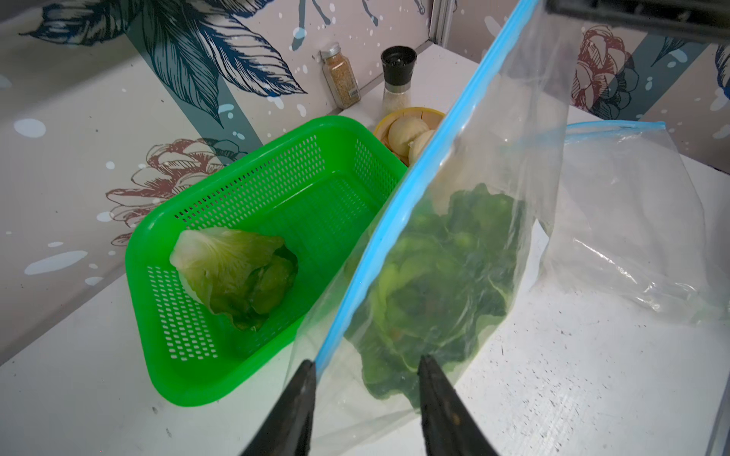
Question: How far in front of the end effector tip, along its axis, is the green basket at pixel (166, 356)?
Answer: 12.7 cm.

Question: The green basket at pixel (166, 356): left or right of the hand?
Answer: Left.

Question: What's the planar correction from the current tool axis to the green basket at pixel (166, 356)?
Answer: 21.6 cm left, 16.1 cm down.

